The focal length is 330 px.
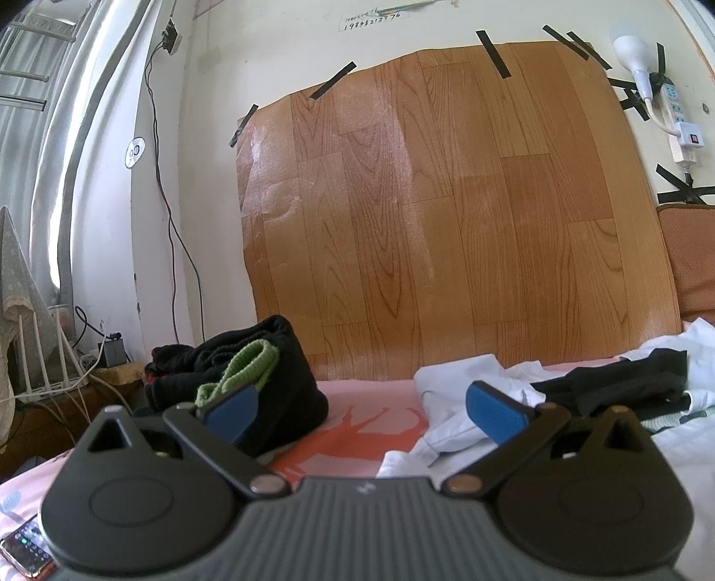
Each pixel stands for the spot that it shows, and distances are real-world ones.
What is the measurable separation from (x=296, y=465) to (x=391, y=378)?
0.26 meters

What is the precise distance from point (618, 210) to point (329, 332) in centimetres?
49.3

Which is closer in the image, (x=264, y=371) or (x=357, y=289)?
(x=264, y=371)

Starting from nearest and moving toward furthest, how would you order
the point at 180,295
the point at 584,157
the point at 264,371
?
the point at 264,371 < the point at 584,157 < the point at 180,295

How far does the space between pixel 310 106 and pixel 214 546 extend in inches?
21.34

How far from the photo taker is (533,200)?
408mm

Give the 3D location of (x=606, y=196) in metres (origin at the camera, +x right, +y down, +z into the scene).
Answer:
(0.360, -0.163, 0.381)

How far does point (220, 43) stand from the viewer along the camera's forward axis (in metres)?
0.46

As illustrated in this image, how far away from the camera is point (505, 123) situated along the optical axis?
0.39m

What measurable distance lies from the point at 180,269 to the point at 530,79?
66.3cm

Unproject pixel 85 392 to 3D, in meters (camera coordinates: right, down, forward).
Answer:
(-0.474, 0.147, 0.402)

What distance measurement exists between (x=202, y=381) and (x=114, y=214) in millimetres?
404

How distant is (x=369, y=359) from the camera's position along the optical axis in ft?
1.66

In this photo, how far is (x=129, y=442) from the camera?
6.2 centimetres

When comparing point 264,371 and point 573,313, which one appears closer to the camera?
point 264,371

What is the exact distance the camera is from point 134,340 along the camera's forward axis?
0.45 m

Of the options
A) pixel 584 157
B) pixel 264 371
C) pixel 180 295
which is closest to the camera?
pixel 264 371

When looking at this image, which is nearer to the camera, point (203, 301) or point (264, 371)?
point (264, 371)

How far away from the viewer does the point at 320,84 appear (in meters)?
0.44

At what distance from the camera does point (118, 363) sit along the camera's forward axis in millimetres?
429

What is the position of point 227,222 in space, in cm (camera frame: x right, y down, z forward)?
(-23.3, -14.0, 51.8)

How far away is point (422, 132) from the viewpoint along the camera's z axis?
423mm

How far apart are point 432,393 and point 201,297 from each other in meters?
0.43
